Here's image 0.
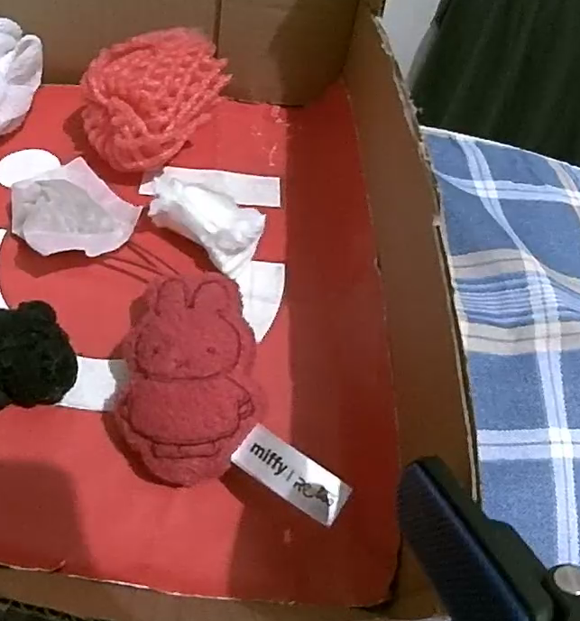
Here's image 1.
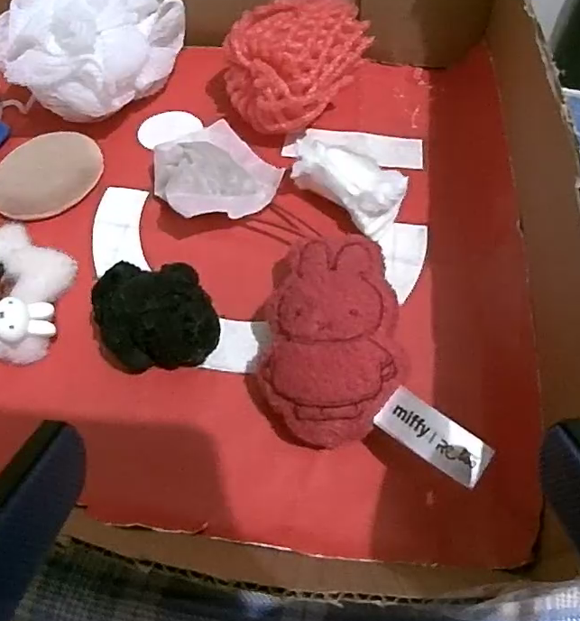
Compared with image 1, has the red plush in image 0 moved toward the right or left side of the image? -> left
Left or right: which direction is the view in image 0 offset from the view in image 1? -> right
